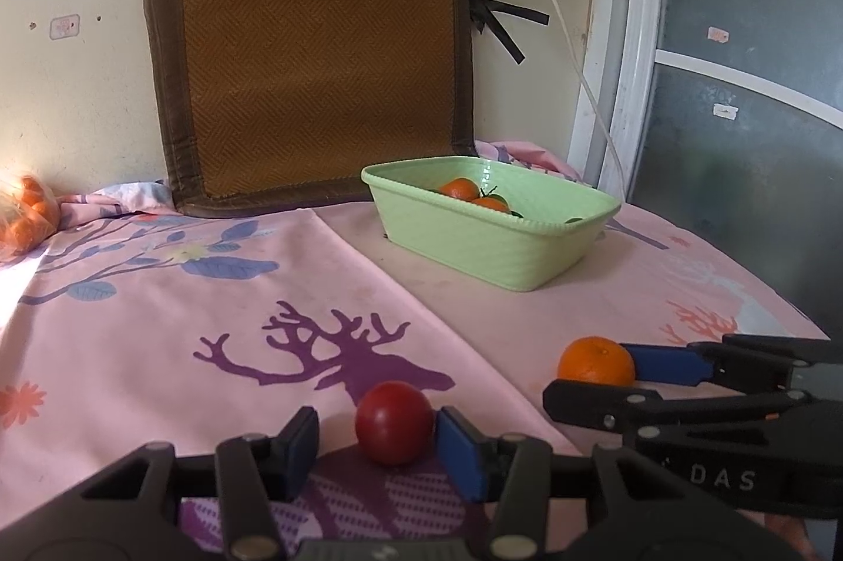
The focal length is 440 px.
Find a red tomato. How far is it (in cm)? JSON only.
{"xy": [394, 424], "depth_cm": 14.0}
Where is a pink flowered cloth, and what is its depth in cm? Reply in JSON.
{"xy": [188, 331], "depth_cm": 21.3}
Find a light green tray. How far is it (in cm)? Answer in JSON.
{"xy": [511, 252], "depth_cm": 25.6}
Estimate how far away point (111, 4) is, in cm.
29.1
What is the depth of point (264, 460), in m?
0.103
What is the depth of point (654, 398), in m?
0.129
